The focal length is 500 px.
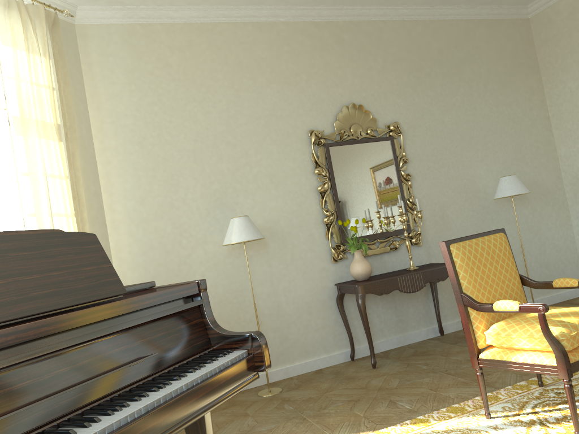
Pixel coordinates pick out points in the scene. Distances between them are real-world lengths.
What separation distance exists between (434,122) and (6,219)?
4.33 meters

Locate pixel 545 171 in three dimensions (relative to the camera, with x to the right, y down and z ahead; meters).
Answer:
(3.12, -0.55, 6.10)

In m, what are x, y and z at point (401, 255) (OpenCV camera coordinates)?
(1.18, 0.41, 5.30)

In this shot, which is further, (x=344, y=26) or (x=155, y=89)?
(x=344, y=26)

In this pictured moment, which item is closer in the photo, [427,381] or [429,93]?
[427,381]

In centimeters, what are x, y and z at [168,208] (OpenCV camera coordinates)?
(-109, -8, 455)

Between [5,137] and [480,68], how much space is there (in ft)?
16.5

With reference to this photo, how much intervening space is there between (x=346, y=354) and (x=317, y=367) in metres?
0.33

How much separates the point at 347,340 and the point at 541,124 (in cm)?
365

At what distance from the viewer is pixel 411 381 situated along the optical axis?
13.0 feet

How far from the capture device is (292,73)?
16.8ft

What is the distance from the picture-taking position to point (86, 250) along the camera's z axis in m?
1.80

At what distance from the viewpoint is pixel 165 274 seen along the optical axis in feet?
14.7

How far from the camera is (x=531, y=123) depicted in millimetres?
6108

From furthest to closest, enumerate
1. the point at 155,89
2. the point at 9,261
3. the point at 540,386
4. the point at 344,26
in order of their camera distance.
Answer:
the point at 344,26 → the point at 155,89 → the point at 540,386 → the point at 9,261

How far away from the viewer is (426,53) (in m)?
5.70

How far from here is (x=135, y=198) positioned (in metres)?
4.46

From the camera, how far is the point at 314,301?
4.92 meters

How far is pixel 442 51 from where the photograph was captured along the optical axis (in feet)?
18.9

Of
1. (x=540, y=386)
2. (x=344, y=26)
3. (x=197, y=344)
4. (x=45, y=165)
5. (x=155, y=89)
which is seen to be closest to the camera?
(x=197, y=344)

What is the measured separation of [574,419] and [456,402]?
0.90 metres

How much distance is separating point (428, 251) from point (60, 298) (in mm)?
4428

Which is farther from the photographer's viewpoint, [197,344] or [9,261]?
[197,344]
